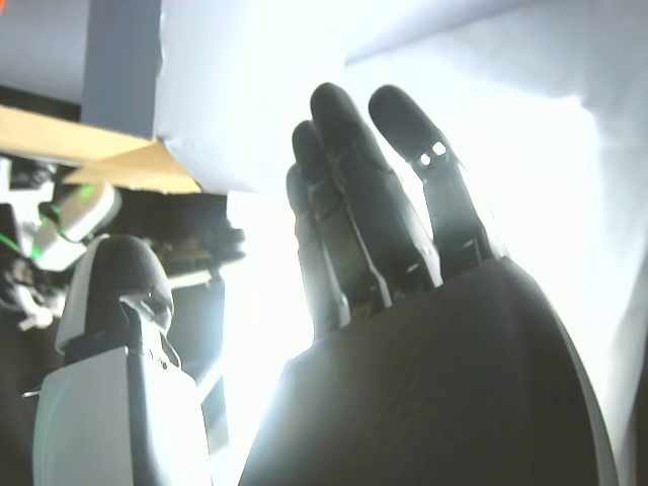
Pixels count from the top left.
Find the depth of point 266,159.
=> around 9.0 inches
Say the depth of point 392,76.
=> around 15.5 inches
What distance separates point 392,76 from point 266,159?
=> around 9.6 inches
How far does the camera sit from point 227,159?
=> around 8.1 inches
